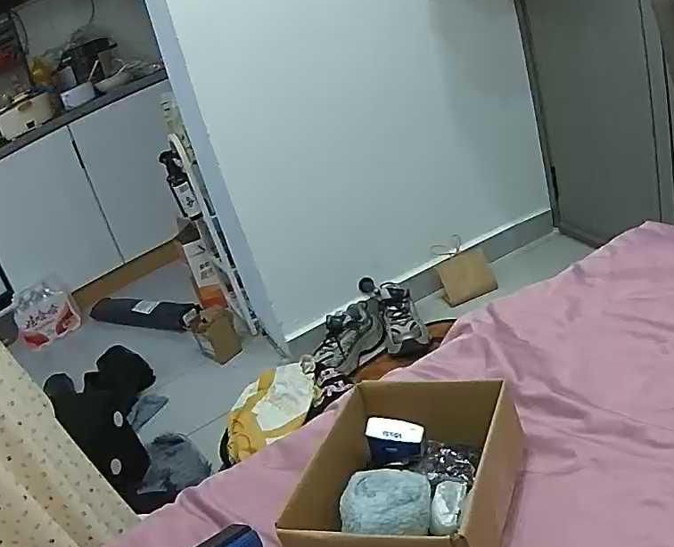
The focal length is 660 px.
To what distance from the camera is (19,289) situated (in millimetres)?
2511

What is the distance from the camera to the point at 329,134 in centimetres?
161.2

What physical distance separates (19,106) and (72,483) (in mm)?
1986

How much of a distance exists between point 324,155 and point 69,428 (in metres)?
0.872

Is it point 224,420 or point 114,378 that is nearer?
point 224,420

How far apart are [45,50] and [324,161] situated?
179.9cm

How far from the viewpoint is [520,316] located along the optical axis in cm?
78.4

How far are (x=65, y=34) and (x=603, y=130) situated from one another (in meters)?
2.295

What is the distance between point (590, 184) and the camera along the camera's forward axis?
1751mm

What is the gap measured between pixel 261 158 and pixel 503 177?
711 millimetres

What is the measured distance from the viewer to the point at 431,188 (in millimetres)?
1772

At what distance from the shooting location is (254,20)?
1451mm

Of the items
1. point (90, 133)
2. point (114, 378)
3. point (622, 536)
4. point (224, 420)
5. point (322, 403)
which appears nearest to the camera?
point (622, 536)

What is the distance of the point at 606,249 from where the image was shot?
2.831 ft

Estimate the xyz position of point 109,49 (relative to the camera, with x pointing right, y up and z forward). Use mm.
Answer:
(-995, 961, 2609)

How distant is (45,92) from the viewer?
2.438 metres

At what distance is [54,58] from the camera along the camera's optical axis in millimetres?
2587

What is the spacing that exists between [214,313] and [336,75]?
0.734 meters

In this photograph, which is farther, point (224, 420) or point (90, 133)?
point (90, 133)

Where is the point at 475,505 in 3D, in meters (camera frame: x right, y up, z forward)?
(0.096, -0.165, 0.444)

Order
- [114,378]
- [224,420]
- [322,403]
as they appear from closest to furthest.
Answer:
1. [322,403]
2. [224,420]
3. [114,378]

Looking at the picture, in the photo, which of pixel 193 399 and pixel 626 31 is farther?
pixel 193 399

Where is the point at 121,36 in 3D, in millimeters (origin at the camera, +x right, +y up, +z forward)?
(-991, 1066, 2736)
